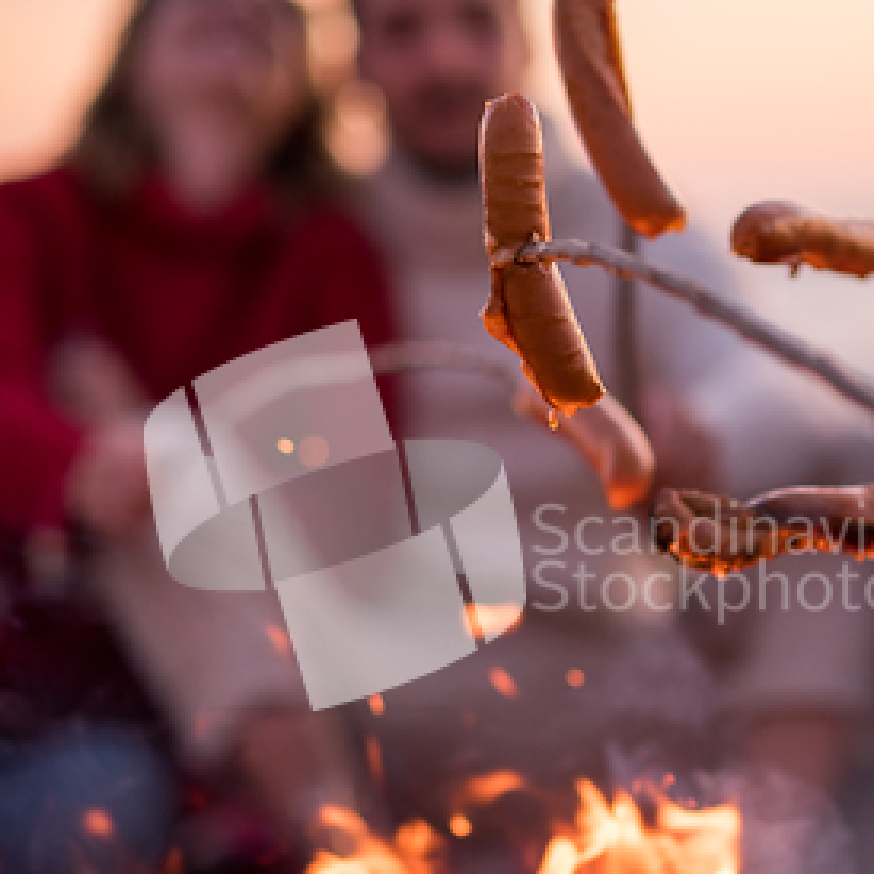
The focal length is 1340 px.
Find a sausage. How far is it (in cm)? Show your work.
Pixel: (527, 282)
Edge pixels: (496, 100), (566, 416)
Apparent span = √((566 − 496)² + (416 − 100)²) = 324 px
Physical span ≈ 12.3 cm
Distance = focal length × physical span ÷ apparent span = 1340 × 12.3 ÷ 324 = 50.9 cm
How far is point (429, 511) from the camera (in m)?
0.99
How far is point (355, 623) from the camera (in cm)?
104.2
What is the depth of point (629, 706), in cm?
118.6
